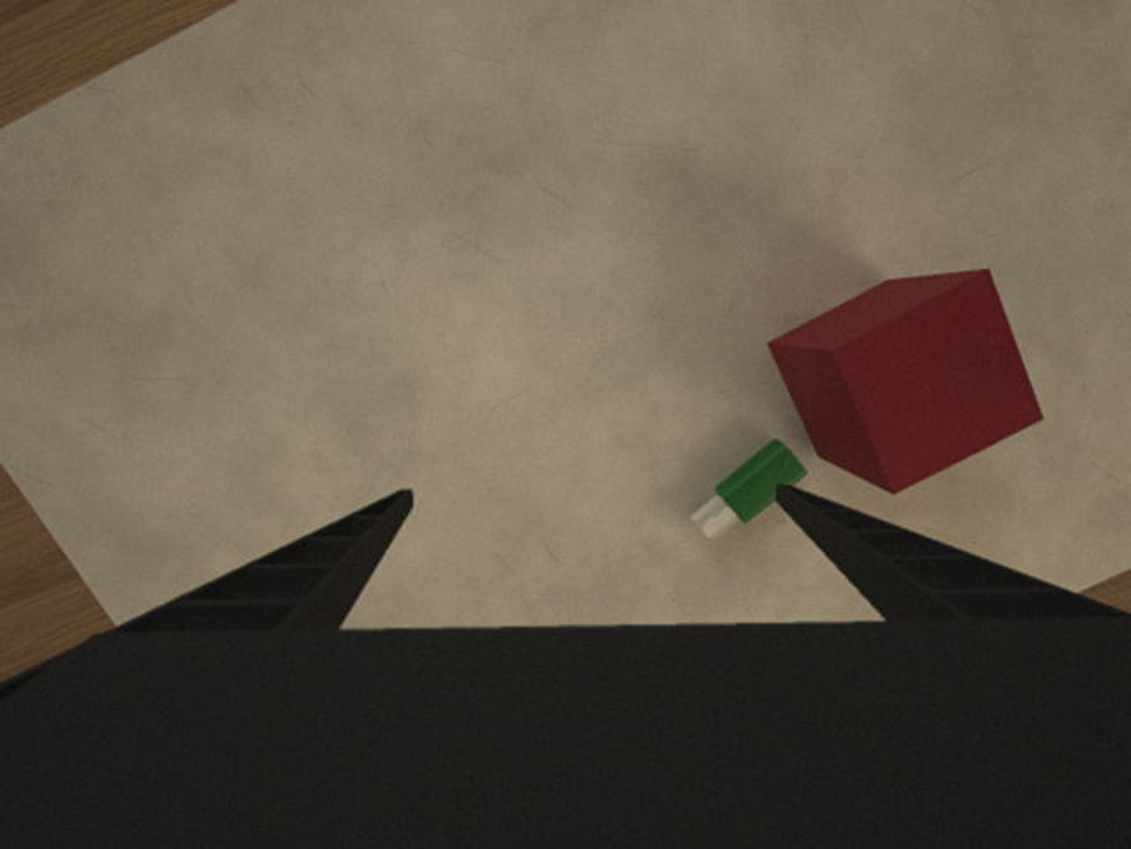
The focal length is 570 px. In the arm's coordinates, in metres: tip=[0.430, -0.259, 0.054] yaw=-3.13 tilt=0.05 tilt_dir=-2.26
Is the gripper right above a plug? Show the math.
Plug: at (750, 489)
Going straight down, the gripper lands at: (580, 444)
Gap right in the image ≈ 0.067 m
Gap up in the image ≈ -0.017 m
Image right, in the arm's axes = (cos(yaw), sin(yaw)) = (cos(-3.13), sin(-3.13)) = (-1.000, -0.012)
Image up, in the arm's axes = (-sin(yaw), cos(yaw)) = (0.012, -1.000)
Move = gap right · image right + gap up · image up = 0.067 · (-1.000, -0.012) + (-0.017) · (0.012, -1.000) = (-0.067, 0.016) m
New position = tip + move = (0.430, -0.259) + (-0.067, 0.016) = (0.363, -0.243) m
Distance to move = √((-0.067)² + 0.016²) = 0.069 m
Lined up (within 0.02 m)? 0.069 ≥ 0.02, so no
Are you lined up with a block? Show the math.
Block: at (909, 377)
Going straight down, the gripper lands at: (580, 444)
Gap right in the image ≈ 0.101 m
Gap up in the image ≈ 0.032 m
Image right, in the arm's axes = (cos(yaw), sin(yaw)) = (cos(-3.13), sin(-3.13)) = (-1.000, -0.012)
Image up, in the arm's axes = (-sin(yaw), cos(yaw)) = (0.012, -1.000)
Move = gap right · image right + gap up · image up = 0.101 · (-1.000, -0.012) + 0.032 · (0.012, -1.000) = (-0.101, -0.033) m
New position = tip + move = (0.430, -0.259) + (-0.101, -0.033) = (0.329, -0.292) m
Distance to move = √((-0.101)² + (-0.033)²) = 0.106 m
Lined up (within 0.02 m)? 0.106 ≥ 0.02, so no
